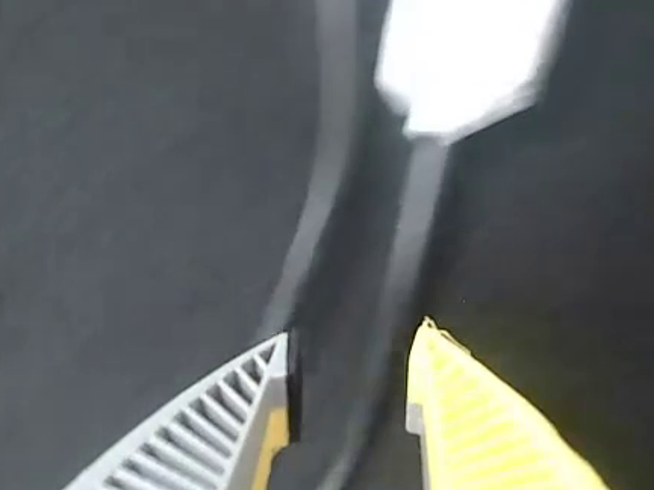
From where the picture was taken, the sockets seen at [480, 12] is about 6 inches away.
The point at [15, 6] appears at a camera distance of 8 inches.
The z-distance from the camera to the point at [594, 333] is 6 inches.
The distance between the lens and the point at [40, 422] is 7 inches.
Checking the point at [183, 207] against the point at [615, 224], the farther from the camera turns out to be the point at [183, 207].
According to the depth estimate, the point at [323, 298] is 6 inches from the camera.
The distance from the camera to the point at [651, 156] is 6 inches.
